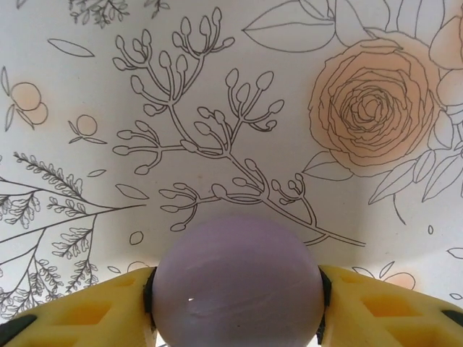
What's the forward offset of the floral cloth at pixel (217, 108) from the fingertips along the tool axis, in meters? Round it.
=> 0.02 m
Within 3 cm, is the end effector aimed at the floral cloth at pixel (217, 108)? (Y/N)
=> N
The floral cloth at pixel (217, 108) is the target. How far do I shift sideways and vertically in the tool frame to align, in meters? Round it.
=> left by 0.01 m and up by 0.05 m
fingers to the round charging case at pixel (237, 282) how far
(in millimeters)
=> 19 mm
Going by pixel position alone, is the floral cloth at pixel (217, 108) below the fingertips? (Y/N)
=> N
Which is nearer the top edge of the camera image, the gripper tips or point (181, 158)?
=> point (181, 158)
